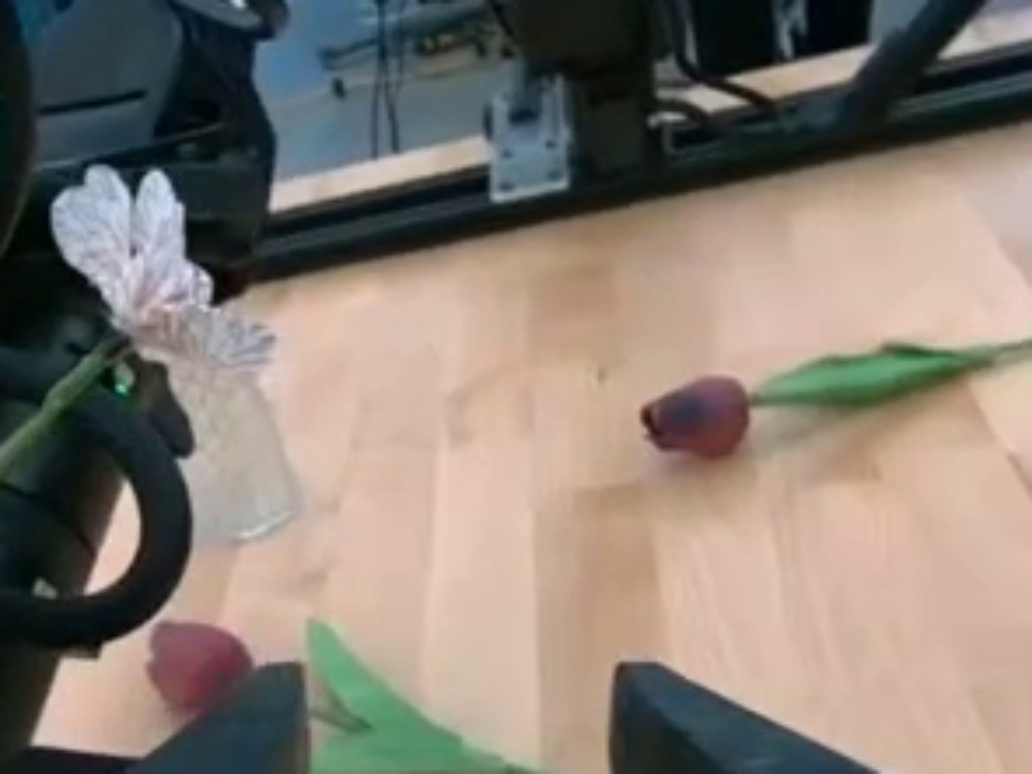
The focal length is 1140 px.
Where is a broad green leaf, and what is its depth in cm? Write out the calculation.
Position in the image: (865, 379)
Opposite edges: (753, 401), (990, 351)
Apparent size = sqrt((990 - 753)^2 + (401 - 351)^2) = 242 px
Physical size: about 10.9 cm
Depth = focal length * physical size / apparent size = 1140 * 10.9 / 242 = 51.3 cm
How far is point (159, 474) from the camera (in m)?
0.207
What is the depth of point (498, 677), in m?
0.428
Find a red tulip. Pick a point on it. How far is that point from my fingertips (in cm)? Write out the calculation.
Where the fingertips would meet: pixel (464, 735), depth: about 11.0 cm
Red tulip: pixel (694, 418), depth: about 47.6 cm
Forward = object depth - fingertip depth = 47.6 - 11.0 = 36.6 cm
Right of the fingertips: about 13.1 cm
Down from the fingertips: about -6.9 cm
Straight-line distance = sqrt(forward^2 + right^2 + down^2) = sqrt(36.6^2 + 13.1^2 + (-6.9)^2) = 39.5 cm
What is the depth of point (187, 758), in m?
0.083
